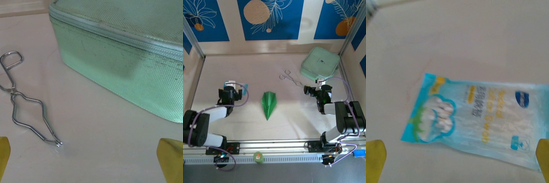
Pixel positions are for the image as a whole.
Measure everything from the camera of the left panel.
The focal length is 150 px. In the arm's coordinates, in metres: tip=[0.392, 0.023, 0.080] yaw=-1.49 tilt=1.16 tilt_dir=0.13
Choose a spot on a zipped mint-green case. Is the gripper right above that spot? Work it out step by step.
Zipped mint-green case: at (132, 57)
Where the gripper would land: (91, 170)
Gap right in the picture ≈ 0.046 m
Gap up in the picture ≈ 0.083 m
Picture right, in the arm's axes = (cos(yaw), sin(yaw)) = (cos(-1.49), sin(-1.49)) = (0.081, -0.997)
Picture up, in the arm's axes = (-sin(yaw), cos(yaw)) = (0.997, 0.081)
Move = gap right × picture right + gap up × picture up = 0.046 × (0.081, -0.997) + 0.083 × (0.997, 0.081) = (0.086, -0.039) m
New position = tip + move = (0.392, 0.023) + (0.086, -0.039) = (0.478, -0.016) m
Distance to move = √(0.086² + (-0.039)²) = 0.094 m
Lined up (within 0.02 m)? 0.094 ≥ 0.02, so no
